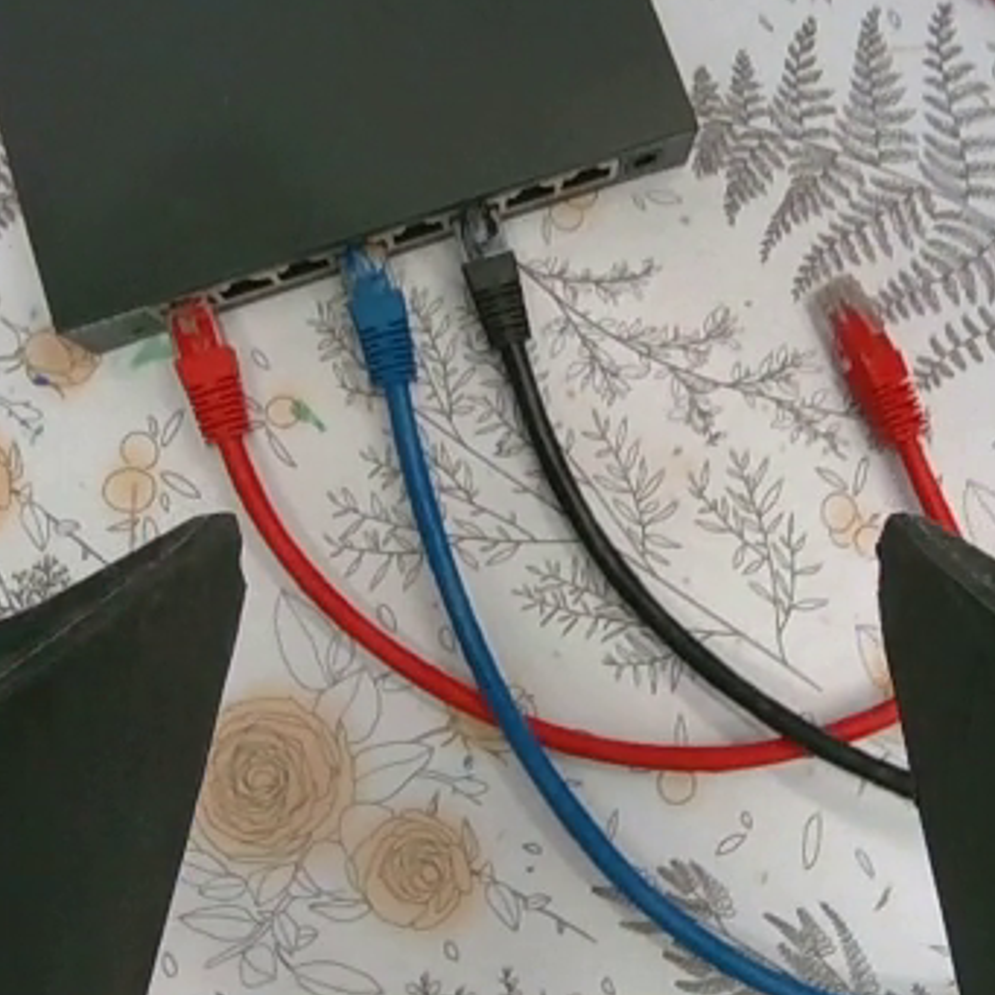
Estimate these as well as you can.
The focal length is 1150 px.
Q: If a robot sorting these two by position mixed up its rule and ordered them right-to-left instead of left-to-right, which comes first, the loose red plug at column 876, row 372 or the black plug at column 491, row 293?
A: the loose red plug
Q: When the gripper slides sideways to push the loose red plug at column 876, row 372, which side of the gripper leads, left or right, from the camera's view?
A: right
